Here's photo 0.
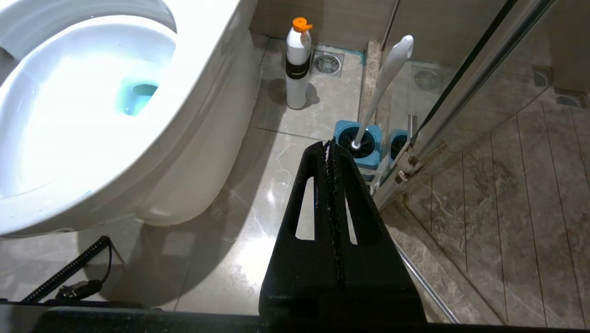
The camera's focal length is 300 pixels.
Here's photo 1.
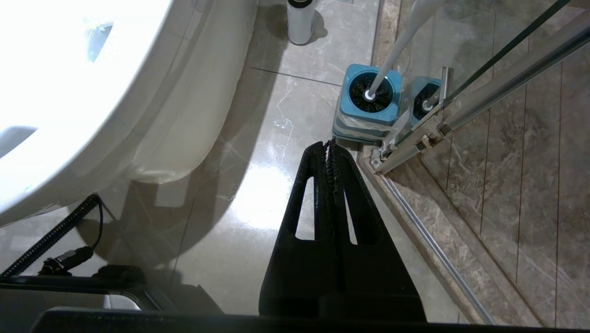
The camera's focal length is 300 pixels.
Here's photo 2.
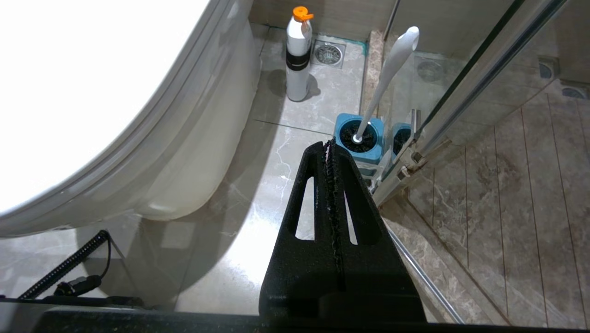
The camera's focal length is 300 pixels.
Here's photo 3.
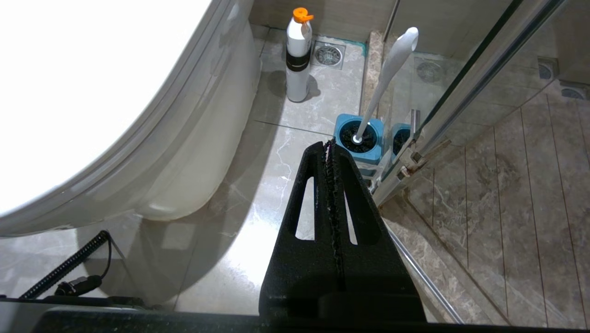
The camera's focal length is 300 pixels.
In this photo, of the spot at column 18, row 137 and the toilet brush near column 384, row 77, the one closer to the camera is the spot at column 18, row 137.
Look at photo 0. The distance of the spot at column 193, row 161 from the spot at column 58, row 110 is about 9.4 inches.
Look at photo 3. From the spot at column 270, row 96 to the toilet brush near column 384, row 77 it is 17.7 inches.
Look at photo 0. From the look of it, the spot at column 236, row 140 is 28.8 inches from the camera.
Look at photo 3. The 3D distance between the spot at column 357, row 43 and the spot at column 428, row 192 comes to 20.0 inches.
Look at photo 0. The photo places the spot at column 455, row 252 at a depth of 24.6 inches.
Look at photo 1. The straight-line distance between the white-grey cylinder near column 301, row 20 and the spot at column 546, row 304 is 28.7 inches.
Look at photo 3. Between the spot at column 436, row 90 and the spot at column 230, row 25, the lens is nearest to the spot at column 230, row 25.
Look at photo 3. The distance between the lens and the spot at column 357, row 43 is 35.9 inches.
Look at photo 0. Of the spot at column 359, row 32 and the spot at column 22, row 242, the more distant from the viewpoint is the spot at column 359, row 32.
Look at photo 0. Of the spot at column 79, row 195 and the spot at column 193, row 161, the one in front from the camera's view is the spot at column 79, row 195.
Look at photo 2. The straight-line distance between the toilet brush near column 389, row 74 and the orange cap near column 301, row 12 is 11.0 inches.
